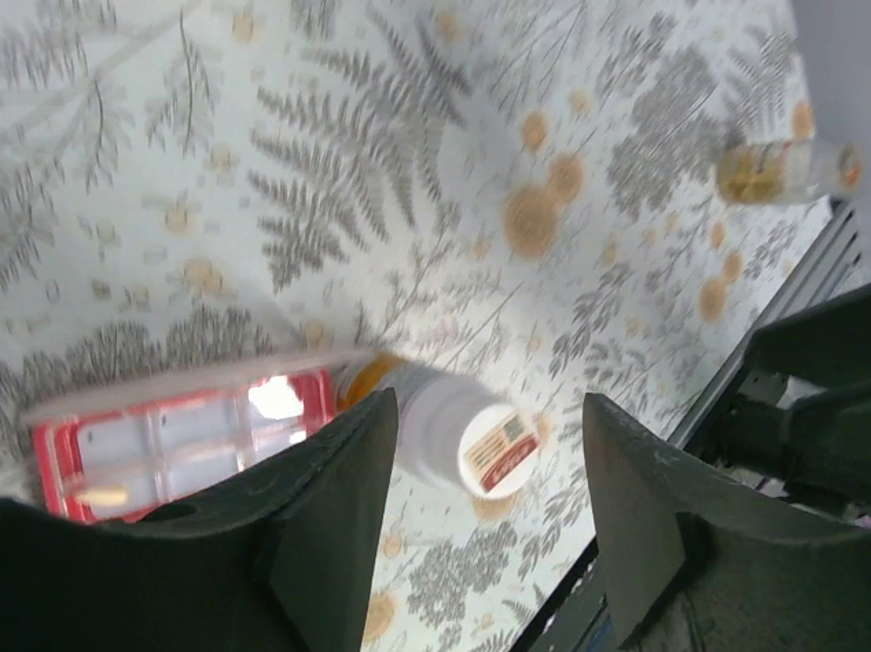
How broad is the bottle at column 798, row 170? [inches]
My estimate is 1.9 in.

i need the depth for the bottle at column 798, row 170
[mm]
It's about 449 mm away.

